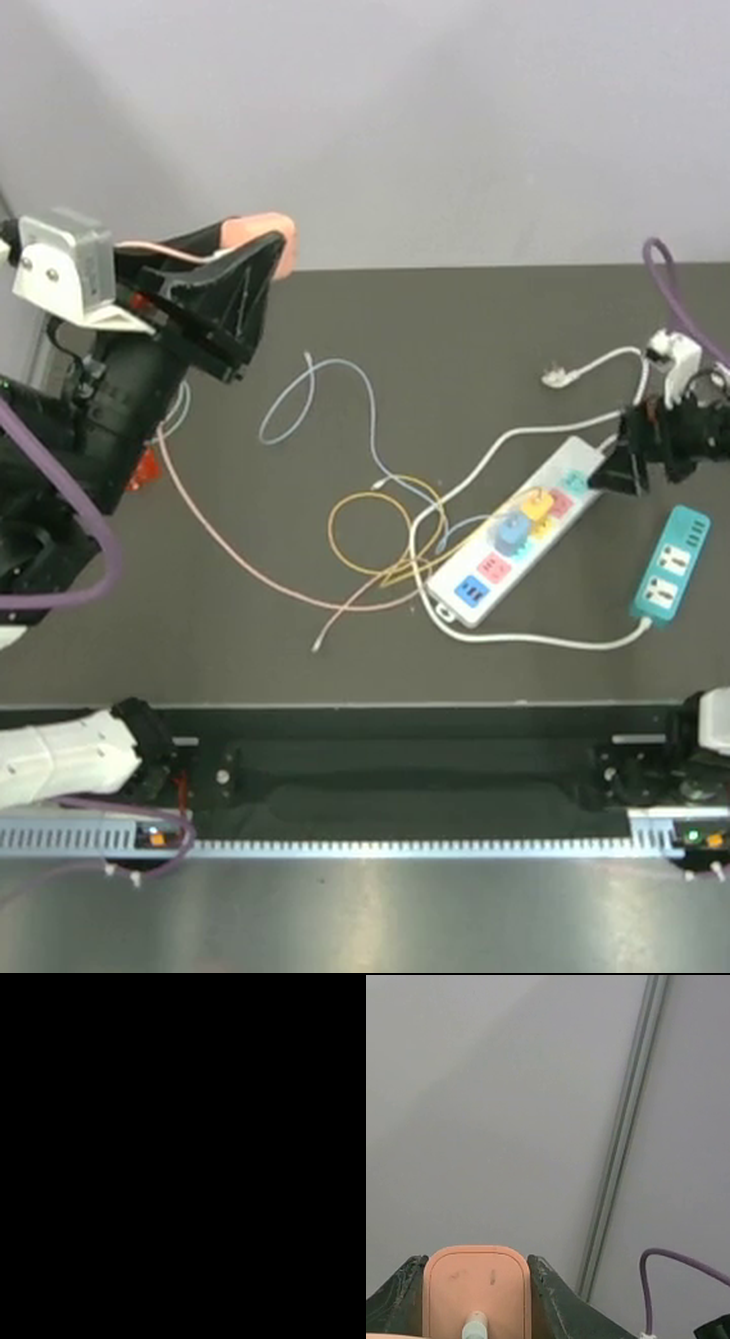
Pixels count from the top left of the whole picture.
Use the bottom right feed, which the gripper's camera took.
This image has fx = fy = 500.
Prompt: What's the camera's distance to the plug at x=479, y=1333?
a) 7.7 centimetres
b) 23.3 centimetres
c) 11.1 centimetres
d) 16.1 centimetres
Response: c

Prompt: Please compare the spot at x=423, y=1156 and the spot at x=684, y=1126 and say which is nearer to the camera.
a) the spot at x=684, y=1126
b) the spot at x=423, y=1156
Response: b

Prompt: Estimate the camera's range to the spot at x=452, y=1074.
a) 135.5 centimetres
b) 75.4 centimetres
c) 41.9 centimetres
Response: b

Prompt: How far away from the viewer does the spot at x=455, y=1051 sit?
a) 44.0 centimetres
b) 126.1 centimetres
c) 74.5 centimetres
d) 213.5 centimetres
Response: c

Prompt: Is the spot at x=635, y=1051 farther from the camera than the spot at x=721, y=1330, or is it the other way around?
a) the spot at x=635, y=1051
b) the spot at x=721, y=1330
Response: a

